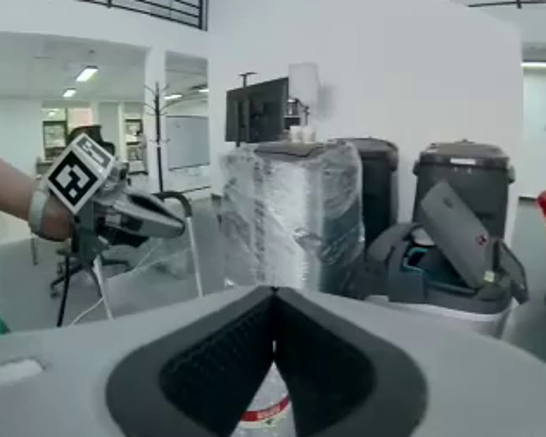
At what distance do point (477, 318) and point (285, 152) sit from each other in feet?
3.019

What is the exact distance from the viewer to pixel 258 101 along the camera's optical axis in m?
2.556

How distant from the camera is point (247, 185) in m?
1.201

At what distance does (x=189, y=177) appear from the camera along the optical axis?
4460mm

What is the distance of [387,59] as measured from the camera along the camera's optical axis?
1910 mm

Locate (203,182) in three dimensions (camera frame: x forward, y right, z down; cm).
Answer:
(463.5, -126.9, -63.0)

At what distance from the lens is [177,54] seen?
10.254ft

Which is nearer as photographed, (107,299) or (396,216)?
(107,299)

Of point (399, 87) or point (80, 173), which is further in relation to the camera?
point (399, 87)

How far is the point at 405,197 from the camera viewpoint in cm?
219.4

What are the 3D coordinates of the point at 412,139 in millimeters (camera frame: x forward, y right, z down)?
(2008, 1200, -642)

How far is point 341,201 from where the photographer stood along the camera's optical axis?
1131 millimetres

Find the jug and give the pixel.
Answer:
[261,413]

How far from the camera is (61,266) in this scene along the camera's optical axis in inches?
74.84

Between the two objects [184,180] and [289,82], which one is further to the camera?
[184,180]

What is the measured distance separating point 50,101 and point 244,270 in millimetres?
7842

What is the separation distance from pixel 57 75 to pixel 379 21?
5648 millimetres

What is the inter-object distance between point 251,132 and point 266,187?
1.784m
